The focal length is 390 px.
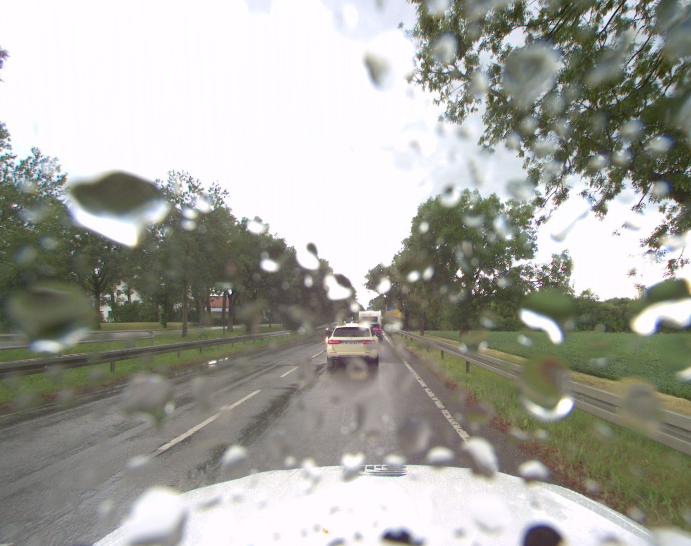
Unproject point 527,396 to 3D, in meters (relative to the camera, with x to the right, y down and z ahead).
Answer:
(3.40, 2.27, 6.81)

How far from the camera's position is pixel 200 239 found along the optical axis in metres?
32.5

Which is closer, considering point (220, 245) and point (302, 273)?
point (220, 245)

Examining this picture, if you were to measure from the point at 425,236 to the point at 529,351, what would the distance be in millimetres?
17086

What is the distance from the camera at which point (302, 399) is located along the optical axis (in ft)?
24.4

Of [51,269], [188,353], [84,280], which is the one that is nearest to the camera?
[188,353]

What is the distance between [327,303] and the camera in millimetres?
73282

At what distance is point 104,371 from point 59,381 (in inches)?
84.5

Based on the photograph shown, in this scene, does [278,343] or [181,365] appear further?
[278,343]

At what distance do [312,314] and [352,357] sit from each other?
49774 millimetres

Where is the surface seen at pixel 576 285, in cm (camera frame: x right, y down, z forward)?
(1305, 67, 2111)

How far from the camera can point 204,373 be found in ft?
38.6

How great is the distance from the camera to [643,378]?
52.2ft

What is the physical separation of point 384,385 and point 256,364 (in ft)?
20.8

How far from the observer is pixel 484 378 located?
8932mm

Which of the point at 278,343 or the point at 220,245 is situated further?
the point at 220,245

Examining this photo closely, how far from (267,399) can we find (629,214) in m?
8.41

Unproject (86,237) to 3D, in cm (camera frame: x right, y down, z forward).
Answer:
(-2255, -285, 3599)

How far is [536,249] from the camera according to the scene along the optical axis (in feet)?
77.0

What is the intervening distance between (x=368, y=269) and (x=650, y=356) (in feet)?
138

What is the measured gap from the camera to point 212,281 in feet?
111

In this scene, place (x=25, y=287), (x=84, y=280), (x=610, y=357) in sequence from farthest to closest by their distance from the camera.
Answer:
(x=84, y=280)
(x=25, y=287)
(x=610, y=357)

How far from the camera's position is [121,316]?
7509 centimetres
